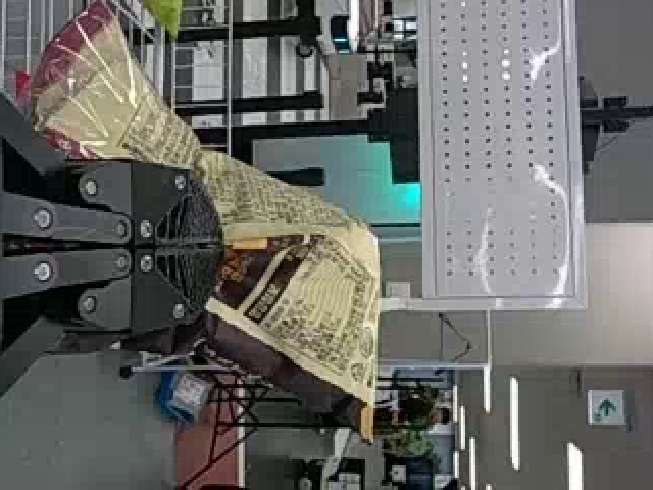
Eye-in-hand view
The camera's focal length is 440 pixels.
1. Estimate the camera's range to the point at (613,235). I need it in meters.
Approximately 1.985 m
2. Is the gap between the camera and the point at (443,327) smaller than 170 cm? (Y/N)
N
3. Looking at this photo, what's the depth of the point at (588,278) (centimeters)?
Approximately 199.5 cm
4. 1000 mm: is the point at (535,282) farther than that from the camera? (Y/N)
N
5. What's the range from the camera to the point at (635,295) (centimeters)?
Approximately 194.7 cm
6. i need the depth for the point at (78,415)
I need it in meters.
Approximately 1.792 m
